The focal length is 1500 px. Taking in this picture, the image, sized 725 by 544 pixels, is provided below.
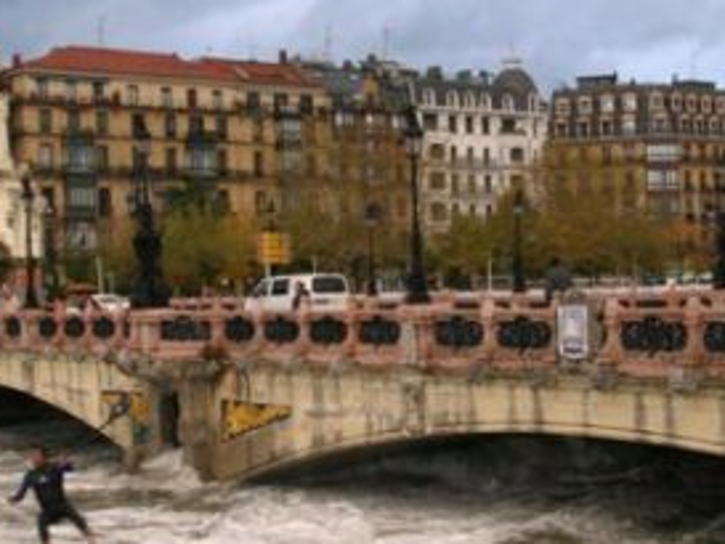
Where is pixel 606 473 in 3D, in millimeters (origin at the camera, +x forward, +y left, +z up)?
(25735, -4199, -3467)

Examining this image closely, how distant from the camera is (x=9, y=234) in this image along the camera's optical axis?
58672 millimetres

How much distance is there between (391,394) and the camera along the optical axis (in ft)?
72.1

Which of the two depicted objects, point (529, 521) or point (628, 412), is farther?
point (529, 521)

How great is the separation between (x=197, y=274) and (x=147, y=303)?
5106cm

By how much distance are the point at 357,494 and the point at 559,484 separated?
3.41 meters

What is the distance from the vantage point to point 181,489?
25494mm

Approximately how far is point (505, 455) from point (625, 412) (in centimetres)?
892

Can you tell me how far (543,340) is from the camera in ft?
64.6

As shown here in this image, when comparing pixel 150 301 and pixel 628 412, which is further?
pixel 150 301

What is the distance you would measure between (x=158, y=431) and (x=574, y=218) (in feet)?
153

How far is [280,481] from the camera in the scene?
26.3 meters

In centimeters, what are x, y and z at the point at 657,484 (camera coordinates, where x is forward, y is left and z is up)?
(2441, -481, -346)

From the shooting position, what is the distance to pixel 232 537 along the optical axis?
21196mm

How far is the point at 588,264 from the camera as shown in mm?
72251

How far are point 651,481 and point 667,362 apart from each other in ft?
24.4

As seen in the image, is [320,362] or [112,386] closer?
[320,362]

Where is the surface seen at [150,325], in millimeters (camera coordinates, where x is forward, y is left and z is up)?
(26885, 3805, -950)

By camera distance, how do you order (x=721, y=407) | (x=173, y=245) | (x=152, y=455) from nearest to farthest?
(x=721, y=407), (x=152, y=455), (x=173, y=245)

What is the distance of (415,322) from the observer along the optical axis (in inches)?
844

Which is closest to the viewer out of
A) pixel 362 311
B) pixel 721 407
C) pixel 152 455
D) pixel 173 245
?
pixel 721 407

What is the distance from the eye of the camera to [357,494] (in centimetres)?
2533

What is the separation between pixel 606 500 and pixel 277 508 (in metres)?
5.25
